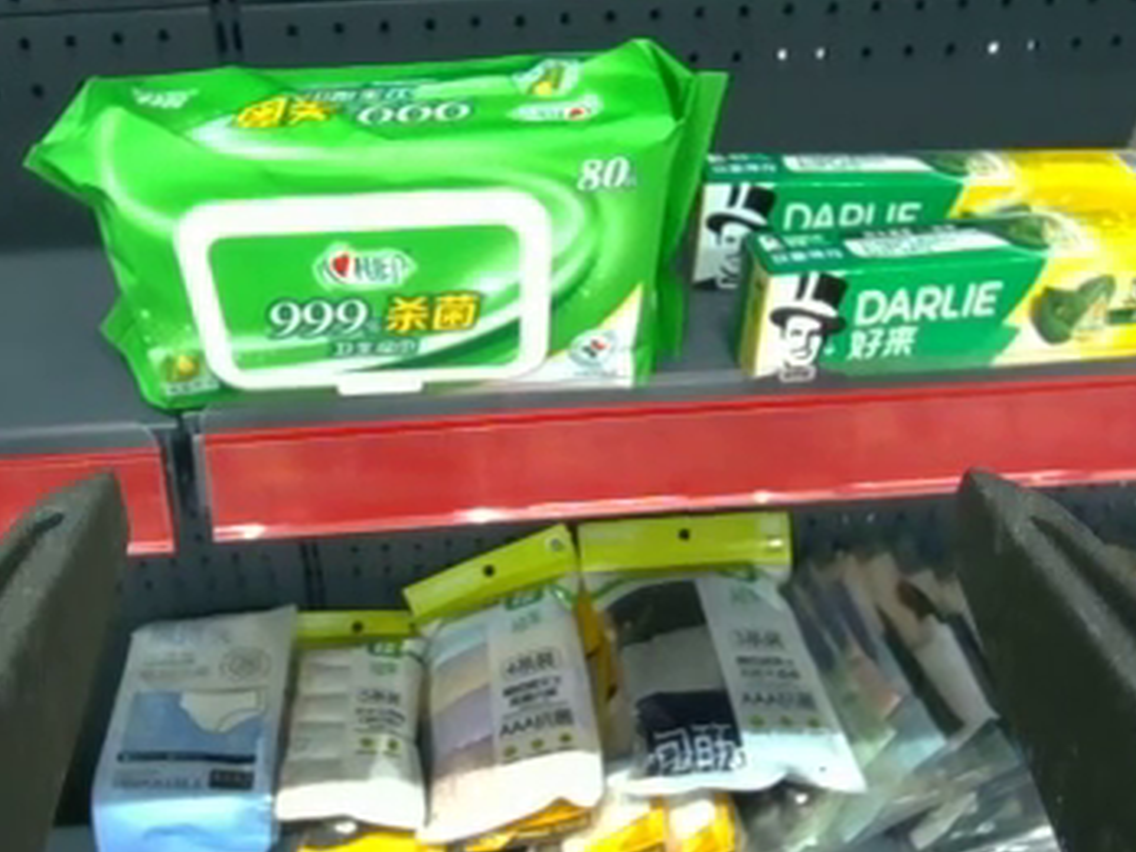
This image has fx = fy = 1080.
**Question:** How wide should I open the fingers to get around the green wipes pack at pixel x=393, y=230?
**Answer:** 10.4 centimetres.

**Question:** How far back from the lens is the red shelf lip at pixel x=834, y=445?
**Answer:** 40.3 centimetres.

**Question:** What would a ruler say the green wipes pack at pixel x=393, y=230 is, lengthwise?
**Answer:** 18.2 centimetres.

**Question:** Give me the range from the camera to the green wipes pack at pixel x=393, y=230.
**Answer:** 32.5 centimetres.

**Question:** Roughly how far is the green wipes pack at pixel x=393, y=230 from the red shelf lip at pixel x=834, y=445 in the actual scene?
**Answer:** 18.7 centimetres.

